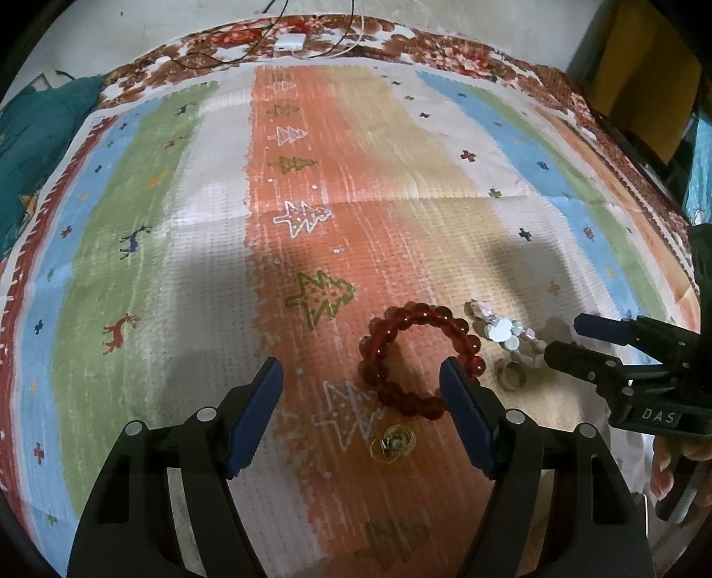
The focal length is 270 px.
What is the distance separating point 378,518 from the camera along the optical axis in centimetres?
10.5

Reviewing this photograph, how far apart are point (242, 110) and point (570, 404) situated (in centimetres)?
45.5

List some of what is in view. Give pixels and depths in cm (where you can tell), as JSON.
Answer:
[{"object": "floral sheet", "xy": [445, 53]}, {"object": "teal cloth", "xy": [40, 133]}, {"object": "small gold ring", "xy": [394, 442]}, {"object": "red bead bracelet", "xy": [416, 355]}, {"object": "striped cloth", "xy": [177, 222], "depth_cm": 17.5}, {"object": "pastel bead bracelet", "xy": [505, 331]}]

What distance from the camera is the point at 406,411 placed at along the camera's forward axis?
13.5 cm

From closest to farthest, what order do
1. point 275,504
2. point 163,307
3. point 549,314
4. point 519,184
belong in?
point 275,504
point 163,307
point 549,314
point 519,184

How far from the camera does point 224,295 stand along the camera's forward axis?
15.4 centimetres

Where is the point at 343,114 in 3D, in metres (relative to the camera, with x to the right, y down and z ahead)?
(-0.021, -0.221, 0.283)

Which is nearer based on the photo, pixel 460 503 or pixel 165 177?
pixel 460 503

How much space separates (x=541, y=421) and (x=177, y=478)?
0.731ft

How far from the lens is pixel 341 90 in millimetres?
318

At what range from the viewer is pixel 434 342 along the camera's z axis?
6.23 inches

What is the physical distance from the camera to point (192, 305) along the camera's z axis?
0.15 meters

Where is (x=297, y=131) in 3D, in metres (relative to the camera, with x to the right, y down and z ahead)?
(-0.068, -0.174, 0.251)

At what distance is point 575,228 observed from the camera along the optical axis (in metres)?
0.24

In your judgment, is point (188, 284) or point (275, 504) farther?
point (188, 284)

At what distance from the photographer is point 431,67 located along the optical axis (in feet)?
1.53

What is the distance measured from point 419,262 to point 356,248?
0.146ft

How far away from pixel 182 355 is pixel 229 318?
0.04m
